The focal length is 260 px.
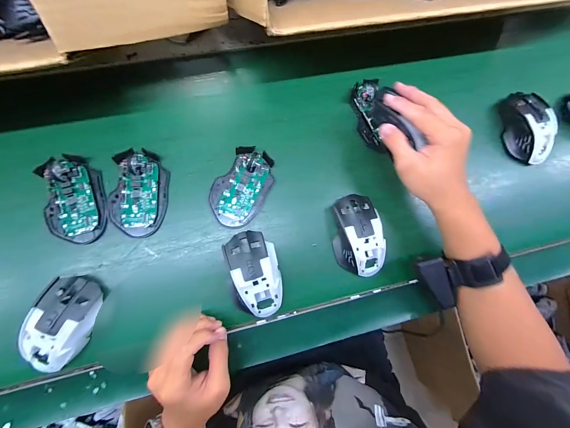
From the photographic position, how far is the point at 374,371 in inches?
20.36

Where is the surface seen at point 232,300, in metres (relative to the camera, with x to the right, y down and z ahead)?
(-0.071, 0.117, 0.350)

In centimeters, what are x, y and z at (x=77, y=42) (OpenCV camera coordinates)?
(-18.7, -15.5, 23.3)

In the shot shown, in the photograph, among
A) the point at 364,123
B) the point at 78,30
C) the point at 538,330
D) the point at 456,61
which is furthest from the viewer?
the point at 456,61

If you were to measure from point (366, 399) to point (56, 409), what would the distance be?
1.261ft

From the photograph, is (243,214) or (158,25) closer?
(158,25)

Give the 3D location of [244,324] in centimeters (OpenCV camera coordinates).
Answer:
(-5.6, 15.3, 35.6)

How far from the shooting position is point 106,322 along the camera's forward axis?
0.34m

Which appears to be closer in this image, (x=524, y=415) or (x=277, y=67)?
(x=524, y=415)

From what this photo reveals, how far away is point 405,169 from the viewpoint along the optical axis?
31.2 centimetres

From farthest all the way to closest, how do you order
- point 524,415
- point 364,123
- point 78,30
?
point 364,123, point 524,415, point 78,30

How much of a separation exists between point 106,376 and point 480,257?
48.3 cm

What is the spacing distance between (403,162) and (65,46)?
35.9cm

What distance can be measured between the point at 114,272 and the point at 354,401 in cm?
35.2

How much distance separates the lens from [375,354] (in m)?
0.54

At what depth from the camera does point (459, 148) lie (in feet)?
0.96

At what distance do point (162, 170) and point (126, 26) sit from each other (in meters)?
0.16

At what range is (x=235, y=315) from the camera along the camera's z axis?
0.35m

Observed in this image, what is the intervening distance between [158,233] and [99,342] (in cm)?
15.7

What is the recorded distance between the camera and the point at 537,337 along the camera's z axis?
0.30m

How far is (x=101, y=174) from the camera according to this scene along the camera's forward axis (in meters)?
0.35

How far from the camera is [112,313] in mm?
341

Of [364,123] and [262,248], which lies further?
[364,123]
